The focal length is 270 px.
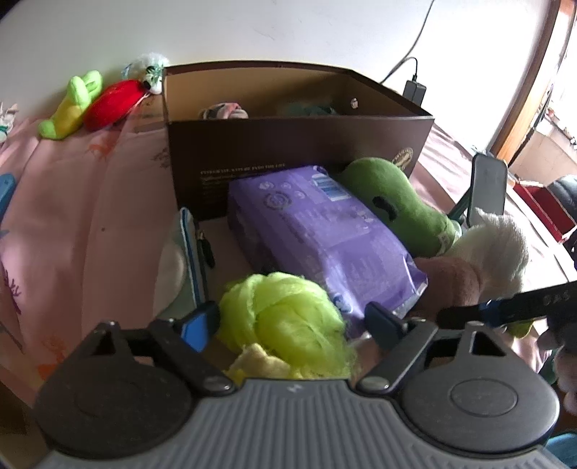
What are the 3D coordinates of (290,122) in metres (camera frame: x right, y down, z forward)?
(-0.004, -0.089, 0.191)

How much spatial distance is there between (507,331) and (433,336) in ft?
0.811

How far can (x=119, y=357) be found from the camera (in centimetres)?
6.1

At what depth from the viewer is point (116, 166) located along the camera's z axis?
11.38 inches

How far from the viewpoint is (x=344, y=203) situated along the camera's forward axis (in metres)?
0.209

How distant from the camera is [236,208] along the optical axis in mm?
216

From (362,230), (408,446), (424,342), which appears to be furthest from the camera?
(362,230)

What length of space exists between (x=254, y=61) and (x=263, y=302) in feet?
1.134

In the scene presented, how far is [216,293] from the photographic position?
0.676 ft

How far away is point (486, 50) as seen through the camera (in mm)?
698

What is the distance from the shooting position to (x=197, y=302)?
15.1cm

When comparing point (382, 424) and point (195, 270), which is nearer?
point (382, 424)

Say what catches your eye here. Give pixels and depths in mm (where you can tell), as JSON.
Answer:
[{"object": "pink bedsheet", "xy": [90, 198], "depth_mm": 258}, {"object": "yellow-green toy", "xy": [72, 105]}, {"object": "purple soft packet", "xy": [317, 231], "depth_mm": 182}, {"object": "neon yellow-green fluffy ball", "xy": [285, 318], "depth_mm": 118}, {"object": "dark flat slab", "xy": [487, 188], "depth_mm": 235}, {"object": "red toy", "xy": [115, 103], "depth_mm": 343}]

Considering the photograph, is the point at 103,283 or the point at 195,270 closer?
the point at 195,270

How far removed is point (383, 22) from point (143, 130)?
2.246 feet

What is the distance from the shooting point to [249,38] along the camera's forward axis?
1.594 ft

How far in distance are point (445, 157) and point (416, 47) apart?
48.2cm

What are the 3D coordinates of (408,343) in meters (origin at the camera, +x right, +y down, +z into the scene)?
(0.035, 0.033, 0.076)
